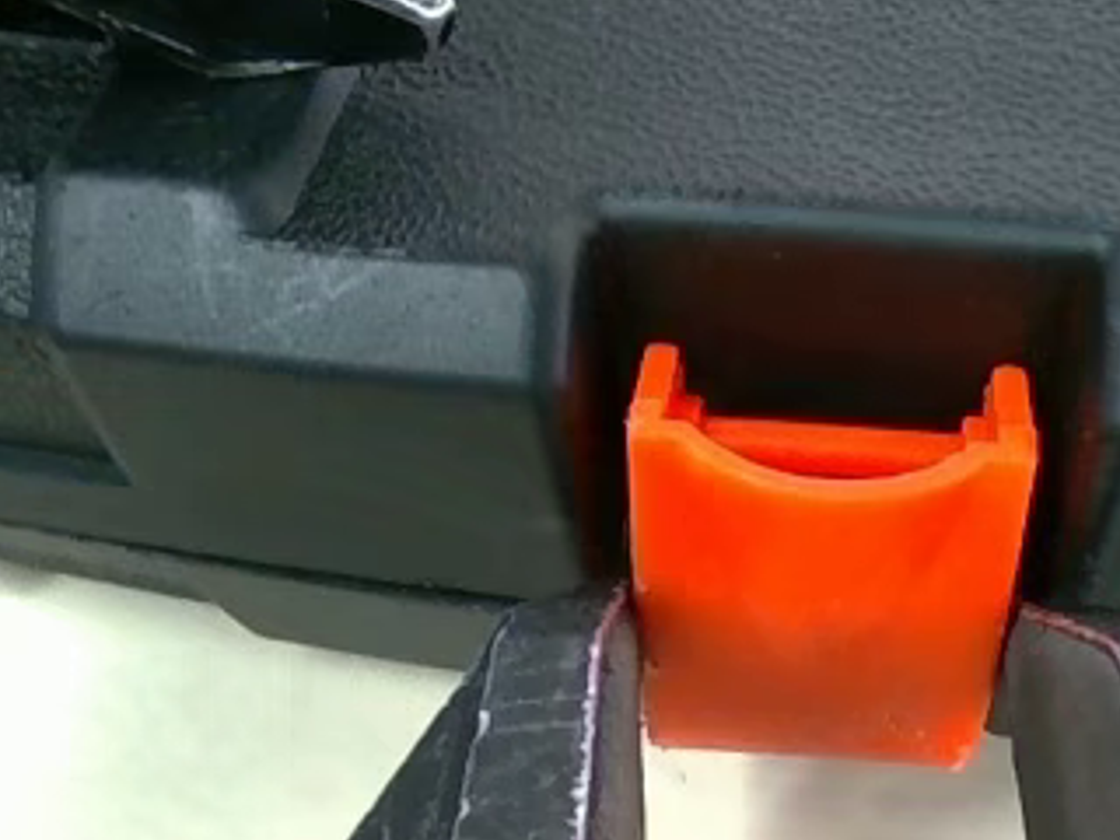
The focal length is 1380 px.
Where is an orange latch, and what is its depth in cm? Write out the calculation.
Pixel: (824, 565)
Edge pixels: (630, 542), (1017, 569)
Apparent size = sqrt((1017 - 630)**2 + (569 - 542)**2) = 388 px
True size ~ 2.8 cm
Distance from the camera = focal length * true size / apparent size = 1380 * 2.8 / 388 = 10.0 cm
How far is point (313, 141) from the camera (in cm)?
10.3
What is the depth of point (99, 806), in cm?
14.1
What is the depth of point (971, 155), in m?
0.101
